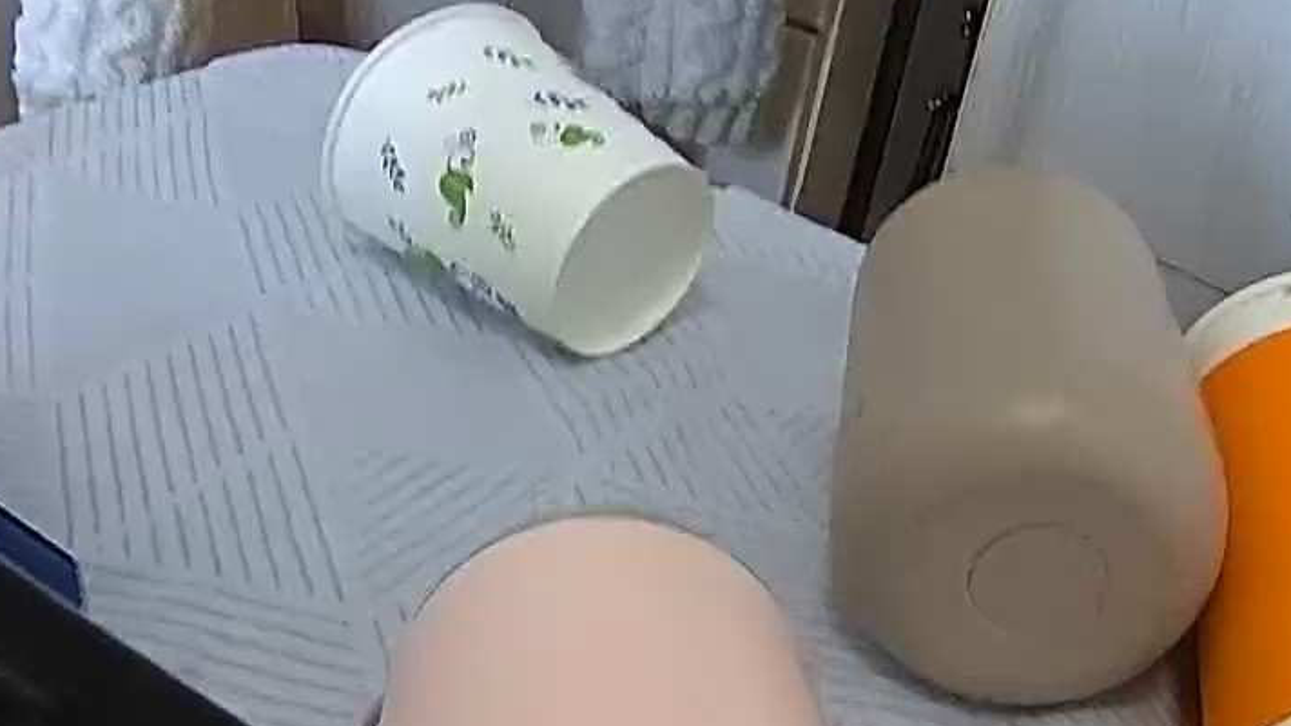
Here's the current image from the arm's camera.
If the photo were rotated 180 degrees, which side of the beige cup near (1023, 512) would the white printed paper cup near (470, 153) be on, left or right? right
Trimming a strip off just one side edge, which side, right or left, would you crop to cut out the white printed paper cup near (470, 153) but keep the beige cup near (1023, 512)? left
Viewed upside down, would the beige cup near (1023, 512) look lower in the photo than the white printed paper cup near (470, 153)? no
